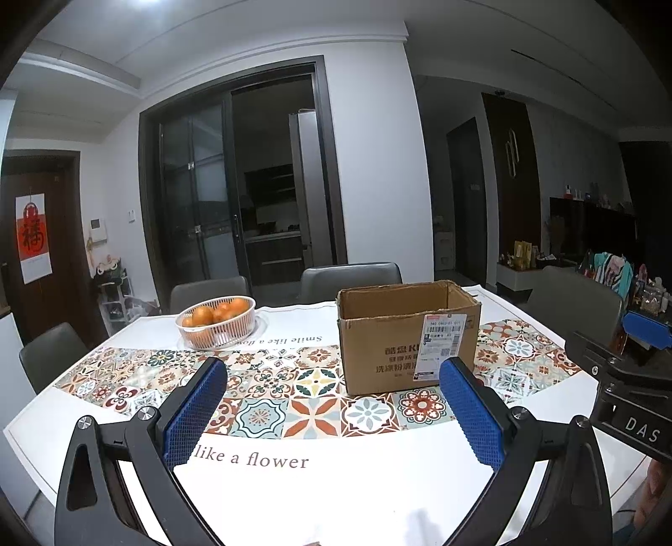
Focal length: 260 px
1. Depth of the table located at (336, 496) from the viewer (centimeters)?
23.6cm
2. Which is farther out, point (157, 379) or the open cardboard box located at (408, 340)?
point (157, 379)
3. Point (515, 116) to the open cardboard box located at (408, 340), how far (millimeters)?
3170mm
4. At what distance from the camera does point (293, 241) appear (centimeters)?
335.5cm
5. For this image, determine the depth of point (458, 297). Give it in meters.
0.453m
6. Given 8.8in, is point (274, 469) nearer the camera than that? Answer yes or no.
no
